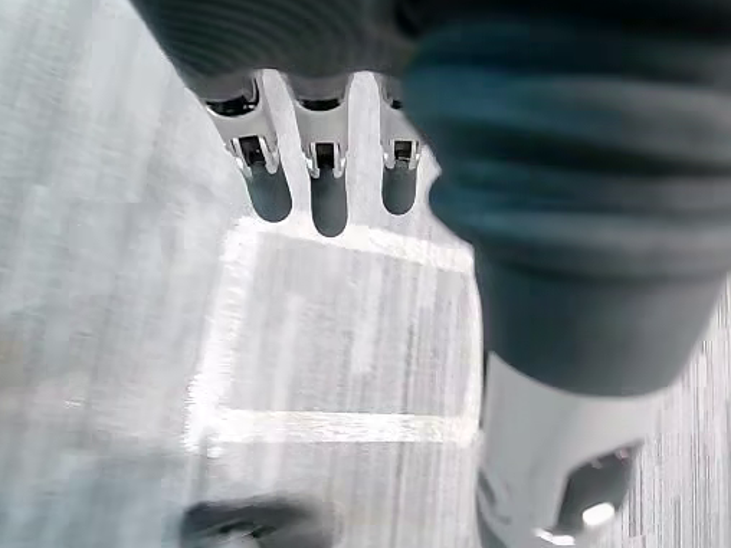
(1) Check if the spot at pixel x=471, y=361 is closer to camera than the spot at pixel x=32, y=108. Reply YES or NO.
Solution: NO
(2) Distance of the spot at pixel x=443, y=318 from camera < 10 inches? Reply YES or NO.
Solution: NO
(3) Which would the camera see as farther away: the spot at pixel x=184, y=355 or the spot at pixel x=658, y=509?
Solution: the spot at pixel x=658, y=509
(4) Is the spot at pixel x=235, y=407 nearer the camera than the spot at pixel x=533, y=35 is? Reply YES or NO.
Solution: NO
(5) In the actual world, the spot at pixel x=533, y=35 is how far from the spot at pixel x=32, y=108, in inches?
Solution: about 23.9 inches
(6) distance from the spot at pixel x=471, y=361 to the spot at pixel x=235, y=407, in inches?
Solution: about 14.4 inches
